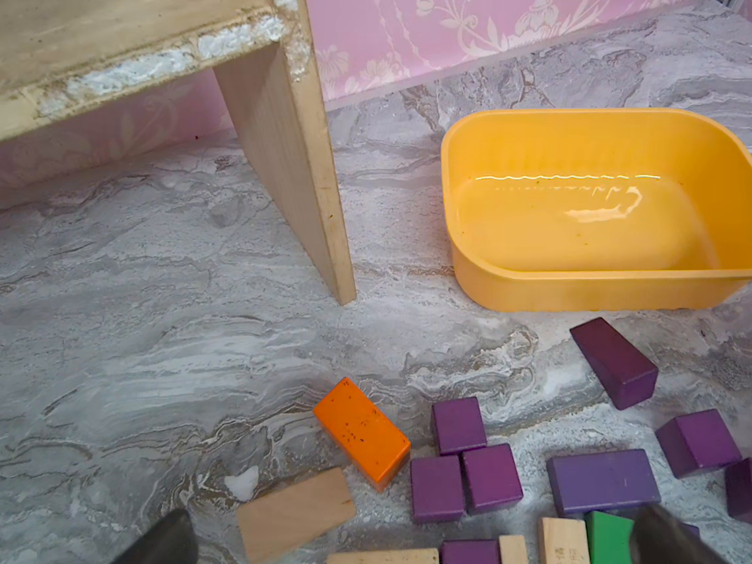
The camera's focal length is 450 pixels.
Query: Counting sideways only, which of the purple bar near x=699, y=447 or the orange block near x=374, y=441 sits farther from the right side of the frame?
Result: the orange block
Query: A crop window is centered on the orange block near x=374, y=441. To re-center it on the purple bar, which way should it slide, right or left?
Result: right
